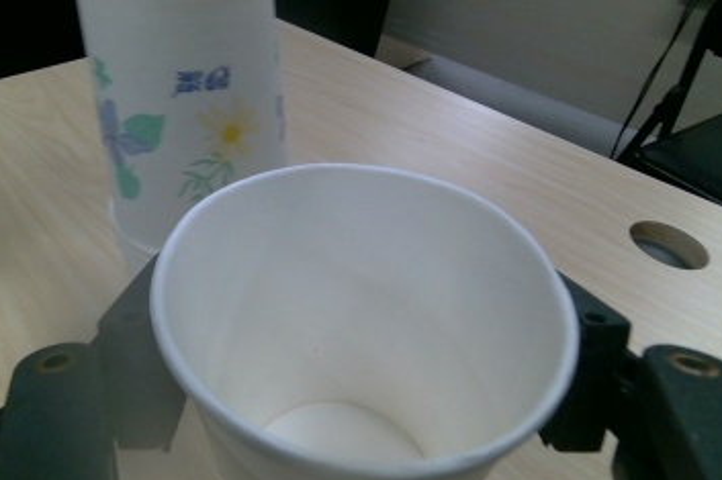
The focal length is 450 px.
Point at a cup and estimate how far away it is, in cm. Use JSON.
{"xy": [181, 54], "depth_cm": 11.2}
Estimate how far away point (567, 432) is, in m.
0.073
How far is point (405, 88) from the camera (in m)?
0.478
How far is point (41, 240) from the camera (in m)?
0.291
